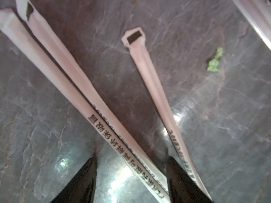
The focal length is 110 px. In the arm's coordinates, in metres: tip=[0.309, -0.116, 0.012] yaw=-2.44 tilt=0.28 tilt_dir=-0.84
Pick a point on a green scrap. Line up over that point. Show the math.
Green scrap: at (215, 61)
Spot straight below the gripper: (131, 162)
Gap right in the picture ~ 0.062 m
Gap up in the picture ~ 0.078 m
Picture right, in the arm's axes = (cos(yaw), sin(yaw)) = (cos(-2.44), sin(-2.44)) = (-0.764, -0.645)
Picture up, in the arm's axes = (-sin(yaw), cos(yaw)) = (0.645, -0.764)
Move = gap right * picture right + gap up * picture up = 0.062 * (-0.764, -0.645) + 0.078 * (0.645, -0.764) = (0.003, -0.100) m
Goal = tip + move = (0.309, -0.116) + (0.003, -0.100) = (0.312, -0.216) m
Distance to move = sqrt(0.003**2 + (-0.100)**2) = 0.100 m
Lined up already (within 0.02 m)? 0.100 >= 0.02, so no
